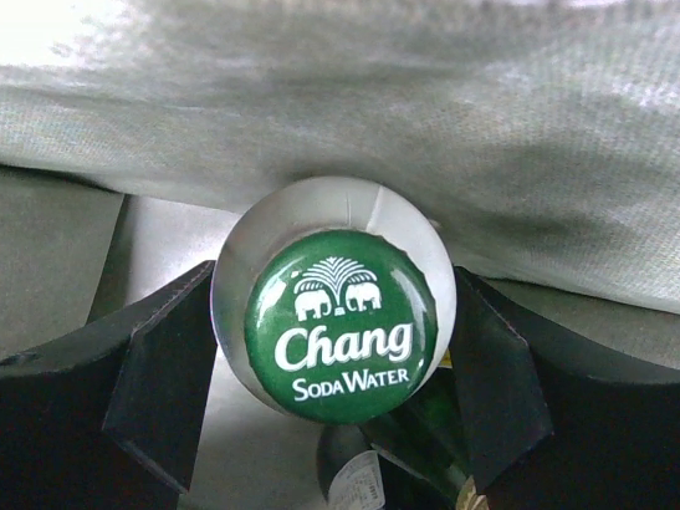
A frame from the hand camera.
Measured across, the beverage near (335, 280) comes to 6 cm.
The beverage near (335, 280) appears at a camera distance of 9 cm.
